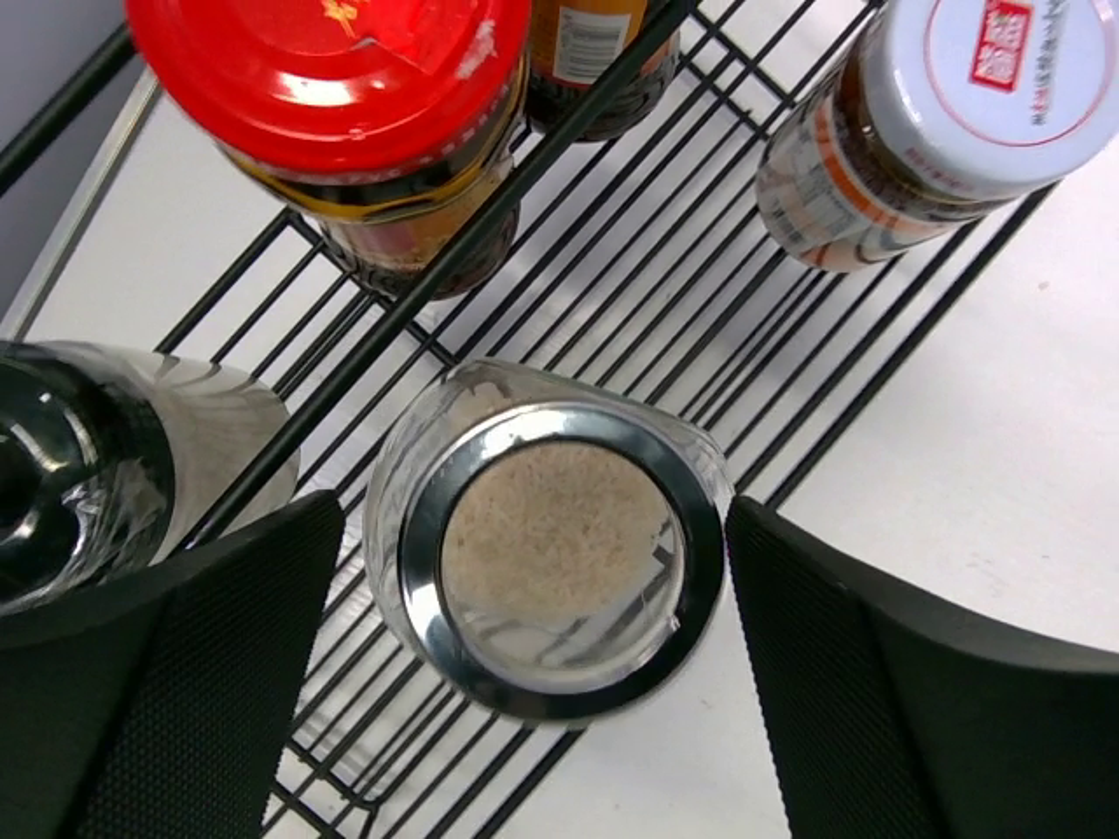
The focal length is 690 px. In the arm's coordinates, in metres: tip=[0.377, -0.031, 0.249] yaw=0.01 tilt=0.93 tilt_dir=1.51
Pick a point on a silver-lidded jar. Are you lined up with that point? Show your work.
Silver-lidded jar: at (546, 511)
Spot straight below the gripper: (529, 505)
Offset right in the picture ≈ 0.003 m
Offset up in the picture ≈ 0.000 m
Picture right, in the arm's axes = (cos(yaw), sin(yaw)) = (cos(0.01), sin(0.01)) = (1.000, 0.010)
Picture up, in the arm's axes = (-sin(yaw), cos(yaw)) = (-0.010, 1.000)
Move = offset right · picture right + offset up · picture up = 0.003 · (1.000, 0.010) + 0.000 · (-0.010, 1.000) = (0.003, 0.000) m
New position = tip + move = (0.377, -0.031) + (0.003, 0.000) = (0.380, -0.031) m
Length of the move = √(0.003² + 0.000²) = 0.003 m
Lined up (within 0.02 m)? 0.003 < 0.02, so yes
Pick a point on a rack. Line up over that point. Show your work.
Rack: at (647, 287)
Spot straight below the gripper: (529, 505)
Offset right in the picture ≈ 0.074 m
Offset up in the picture ≈ 0.106 m
Picture right, in the arm's axes = (cos(yaw), sin(yaw)) = (cos(0.01), sin(0.01)) = (1.000, 0.010)
Picture up, in the arm's axes = (-sin(yaw), cos(yaw)) = (-0.010, 1.000)
Move = offset right · picture right + offset up · picture up = 0.074 · (1.000, 0.010) + 0.106 · (-0.010, 1.000) = (0.073, 0.107) m
New position = tip + move = (0.377, -0.031) + (0.073, 0.107) = (0.450, 0.076) m
Length of the move = √(0.073² + 0.107²) = 0.130 m
Lined up to begin with (within 0.02 m)? 0.130 ≥ 0.02, so no
